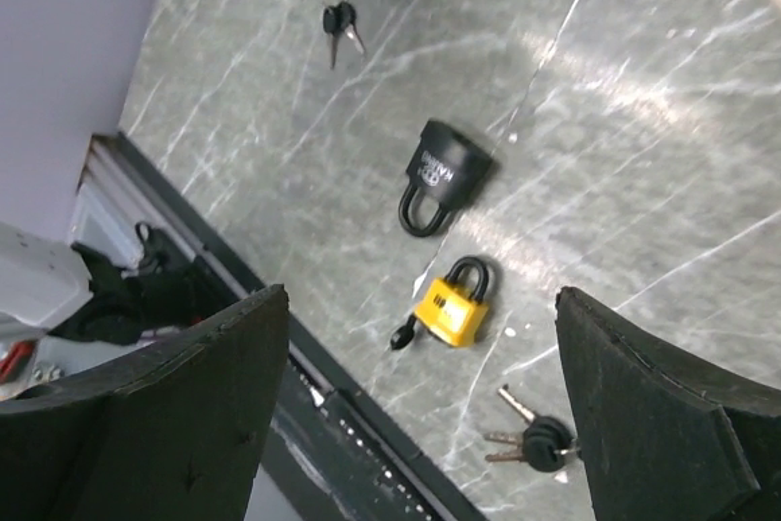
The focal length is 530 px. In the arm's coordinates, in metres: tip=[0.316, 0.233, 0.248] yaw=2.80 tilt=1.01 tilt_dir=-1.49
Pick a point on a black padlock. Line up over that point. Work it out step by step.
Black padlock: pixel (447, 167)
Going straight down, the gripper lands at: (631, 262)
Offset right in the picture ~ -0.122 m
Offset up in the picture ~ 0.067 m
Picture right, in the arm's axes = (cos(yaw), sin(yaw)) = (cos(2.80), sin(2.80)) = (-0.942, 0.335)
Picture up, in the arm's axes = (-sin(yaw), cos(yaw)) = (-0.335, -0.942)
Move = offset right * picture right + offset up * picture up = -0.122 * (-0.942, 0.335) + 0.067 * (-0.335, -0.942) = (0.092, -0.104) m
Goal = tip + move = (0.316, 0.233) + (0.092, -0.104) = (0.408, 0.129) m
Distance to move = sqrt(0.092**2 + (-0.104)**2) = 0.139 m
Lined up already (within 0.02 m)? 0.139 >= 0.02, so no
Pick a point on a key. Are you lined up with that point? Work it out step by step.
Key: pixel (348, 12)
Going straight down, the gripper lands at: (631, 262)
Offset right in the picture ~ -0.241 m
Offset up in the picture ~ 0.216 m
Picture right, in the arm's axes = (cos(yaw), sin(yaw)) = (cos(2.80), sin(2.80)) = (-0.942, 0.335)
Picture up, in the arm's axes = (-sin(yaw), cos(yaw)) = (-0.335, -0.942)
Move = offset right * picture right + offset up * picture up = -0.241 * (-0.942, 0.335) + 0.216 * (-0.335, -0.942) = (0.155, -0.284) m
Goal = tip + move = (0.316, 0.233) + (0.155, -0.284) = (0.471, -0.051) m
Distance to move = sqrt(0.155**2 + (-0.284)**2) = 0.324 m
Lined up (within 0.02 m)? 0.324 >= 0.02, so no
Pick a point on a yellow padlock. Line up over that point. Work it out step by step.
Yellow padlock: pixel (453, 308)
Going straight down, the gripper lands at: (631, 262)
Offset right in the picture ~ -0.119 m
Offset up in the picture ~ -0.036 m
Picture right, in the arm's axes = (cos(yaw), sin(yaw)) = (cos(2.80), sin(2.80)) = (-0.942, 0.335)
Picture up, in the arm's axes = (-sin(yaw), cos(yaw)) = (-0.335, -0.942)
Move = offset right * picture right + offset up * picture up = -0.119 * (-0.942, 0.335) + (-0.036) * (-0.335, -0.942) = (0.124, -0.006) m
Goal = tip + move = (0.316, 0.233) + (0.124, -0.006) = (0.440, 0.227) m
Distance to move = sqrt(0.124**2 + (-0.006)**2) = 0.124 m
Lined up already (within 0.02 m)? 0.124 >= 0.02, so no
